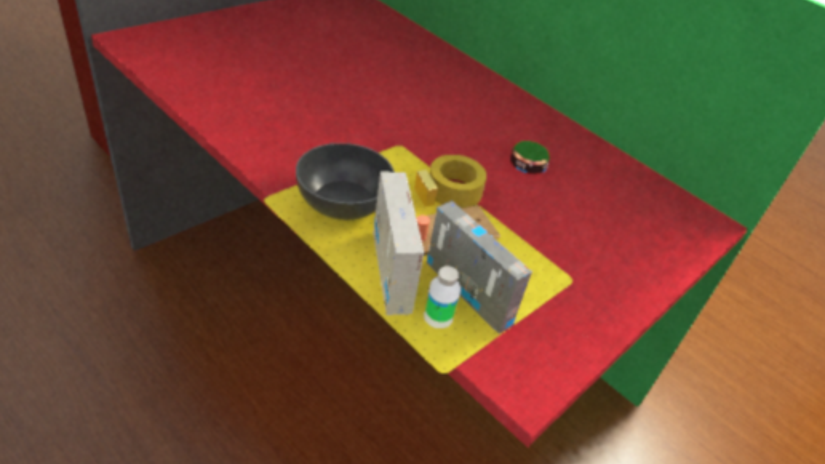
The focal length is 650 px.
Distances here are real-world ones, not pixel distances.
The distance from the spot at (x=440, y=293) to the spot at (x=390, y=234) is 11.9 cm.
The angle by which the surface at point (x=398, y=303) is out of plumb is 0°.
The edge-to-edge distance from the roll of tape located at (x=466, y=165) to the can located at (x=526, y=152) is 11.2 cm.
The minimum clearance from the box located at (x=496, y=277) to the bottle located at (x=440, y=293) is 3.6 cm.
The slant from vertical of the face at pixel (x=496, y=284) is 0°.
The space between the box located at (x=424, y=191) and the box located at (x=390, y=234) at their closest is 9.8 cm.
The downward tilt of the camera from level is 42°.
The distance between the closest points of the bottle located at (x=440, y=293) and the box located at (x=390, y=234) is 2.0 cm.
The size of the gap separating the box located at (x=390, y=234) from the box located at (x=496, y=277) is 4.2 cm.
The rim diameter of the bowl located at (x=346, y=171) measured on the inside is 17.1 cm.
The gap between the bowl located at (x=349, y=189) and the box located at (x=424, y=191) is 6.0 cm.
